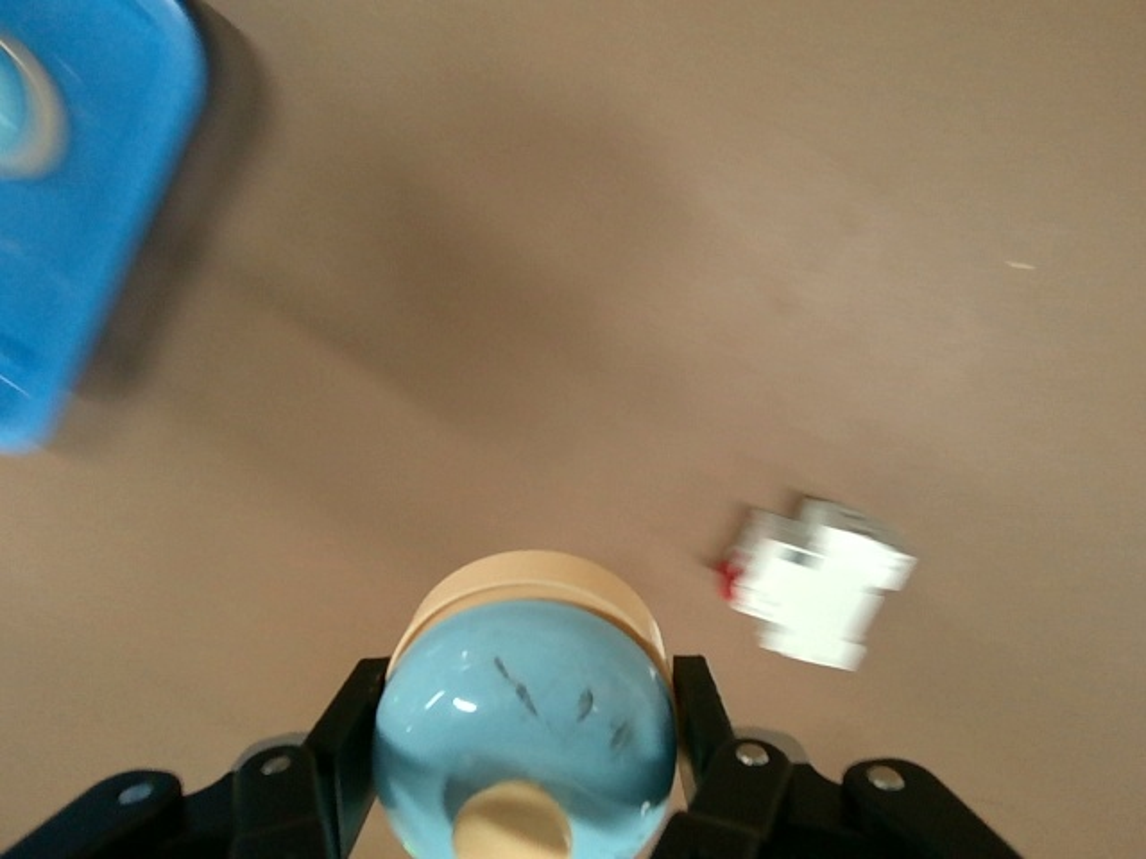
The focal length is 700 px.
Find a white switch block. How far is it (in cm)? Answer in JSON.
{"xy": [819, 580], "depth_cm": 34.7}
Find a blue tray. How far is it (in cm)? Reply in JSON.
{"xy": [81, 215], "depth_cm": 35.4}
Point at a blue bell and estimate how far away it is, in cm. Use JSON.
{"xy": [521, 680], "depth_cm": 12.1}
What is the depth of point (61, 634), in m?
0.450
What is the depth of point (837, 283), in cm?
33.3
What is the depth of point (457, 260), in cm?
34.6
